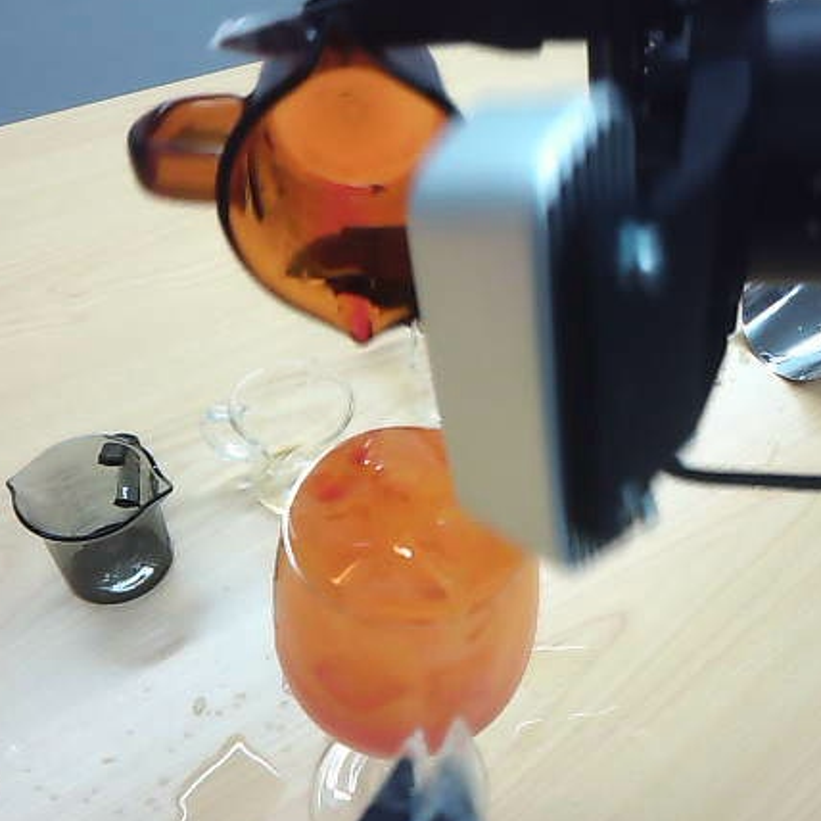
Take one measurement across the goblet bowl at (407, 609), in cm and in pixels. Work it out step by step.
True span ≈ 8.7 cm
Opposite edges: (303, 479), (486, 726)
Span in the image = √((486 − 303)² + (726 − 479)²) = 307 px
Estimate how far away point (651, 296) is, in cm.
11.7
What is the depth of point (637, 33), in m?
0.160
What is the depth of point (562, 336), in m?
0.110
